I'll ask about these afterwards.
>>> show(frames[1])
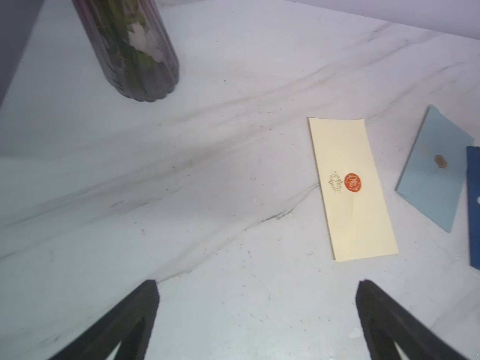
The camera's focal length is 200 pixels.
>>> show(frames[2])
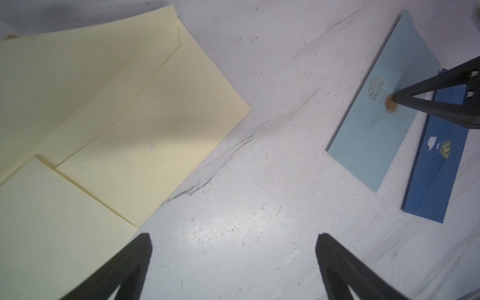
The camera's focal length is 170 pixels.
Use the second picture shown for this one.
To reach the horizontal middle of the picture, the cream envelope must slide right.
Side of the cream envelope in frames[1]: right.
